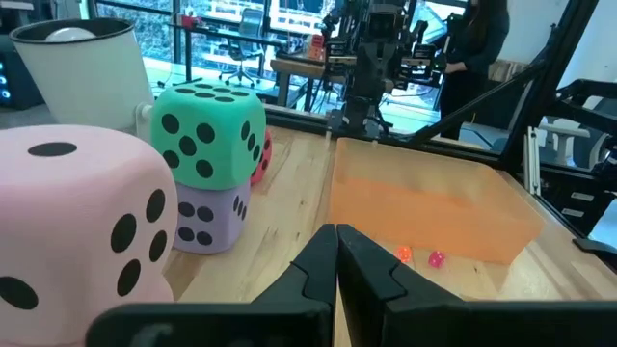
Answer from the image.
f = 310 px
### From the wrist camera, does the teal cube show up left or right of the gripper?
Left

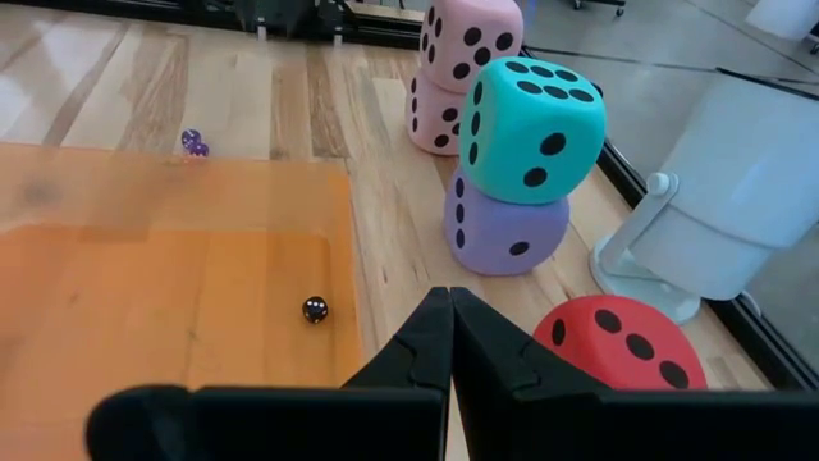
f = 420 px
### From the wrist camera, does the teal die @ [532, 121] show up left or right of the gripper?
Right

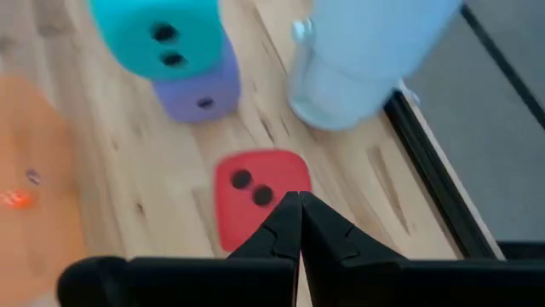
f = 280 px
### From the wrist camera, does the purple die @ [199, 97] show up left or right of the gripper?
Left

